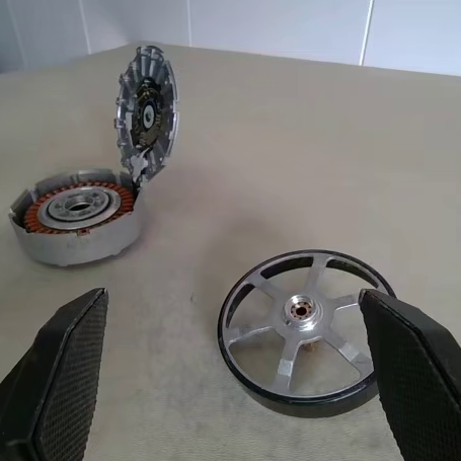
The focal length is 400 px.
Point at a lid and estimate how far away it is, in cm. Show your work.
Position in the image: (148, 98)
Endpoints: (146, 46), (146, 181)
Size in pixels = 181 − 46 = 135 px
Actual size ≈ 8.8 cm
Depth = focal length × actual size ÷ size in pixels = 400 × 8.8 ÷ 135 = 26.1 cm
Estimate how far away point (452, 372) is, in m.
0.069
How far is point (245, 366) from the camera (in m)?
0.181
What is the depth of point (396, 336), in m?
0.085
